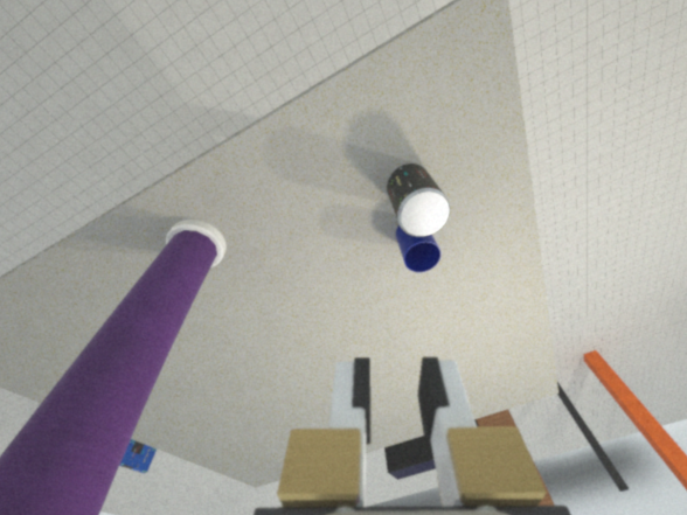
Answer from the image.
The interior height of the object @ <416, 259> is 3 inches.
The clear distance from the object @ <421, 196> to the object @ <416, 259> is 1 inch.
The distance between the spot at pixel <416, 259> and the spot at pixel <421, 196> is 6 inches.
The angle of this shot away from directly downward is 35°.
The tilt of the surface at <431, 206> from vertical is 90°.
